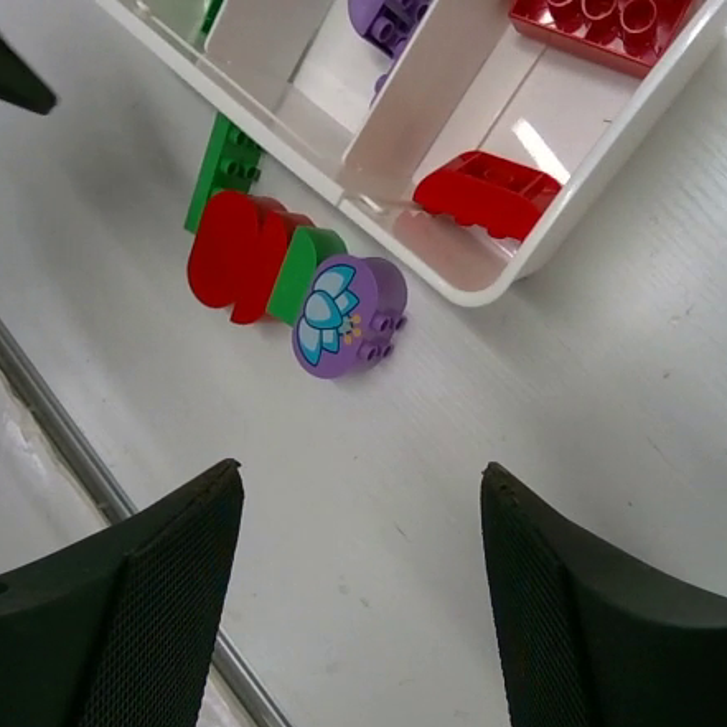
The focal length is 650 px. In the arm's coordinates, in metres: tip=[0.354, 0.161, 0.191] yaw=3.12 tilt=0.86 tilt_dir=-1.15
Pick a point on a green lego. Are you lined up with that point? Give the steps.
Green lego: at (229, 164)
Spot straight below the gripper: (540, 395)
Gap right in the picture ≈ -0.160 m
Gap up in the picture ≈ 0.115 m
Picture right, in the arm's axes = (cos(yaw), sin(yaw)) = (cos(3.12), sin(3.12)) = (-1.000, 0.022)
Picture up, in the arm's axes = (-sin(yaw), cos(yaw)) = (-0.022, -1.000)
Move = gap right × picture right + gap up × picture up = -0.160 × (-1.000, 0.022) + 0.115 × (-0.022, -1.000) = (0.157, -0.119) m
Target = tip + move = (0.354, 0.161) + (0.157, -0.119) = (0.511, 0.042) m
Distance to move = √(0.157² + (-0.119)²) = 0.197 m
Lined up (within 0.02 m)? 0.197 ≥ 0.02, so no
